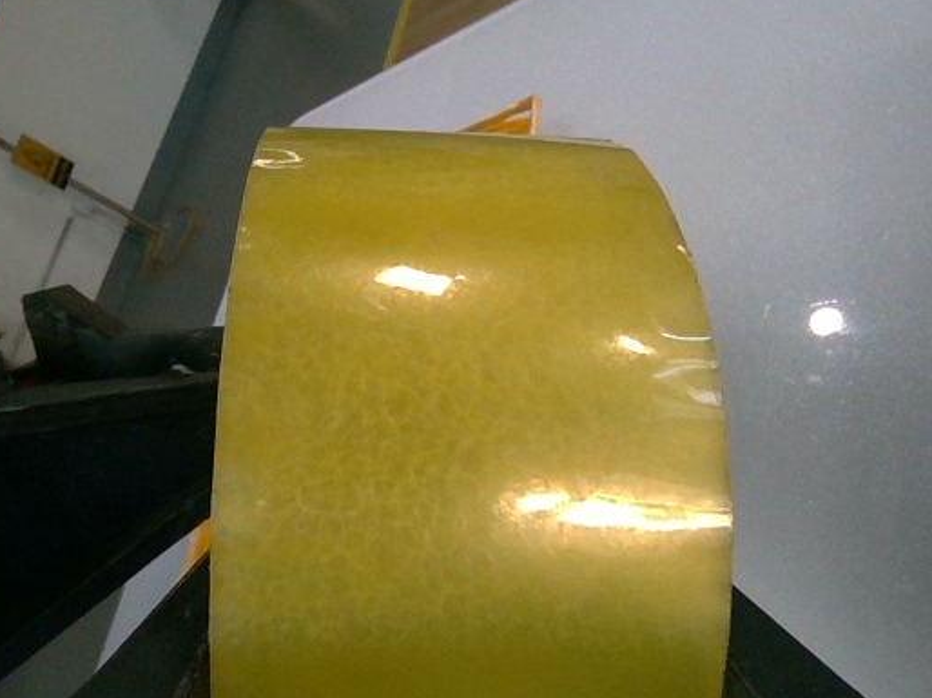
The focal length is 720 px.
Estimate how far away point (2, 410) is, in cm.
11.2
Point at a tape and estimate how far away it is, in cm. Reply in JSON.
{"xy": [474, 535], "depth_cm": 6.4}
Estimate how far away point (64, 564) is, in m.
0.13
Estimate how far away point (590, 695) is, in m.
0.07
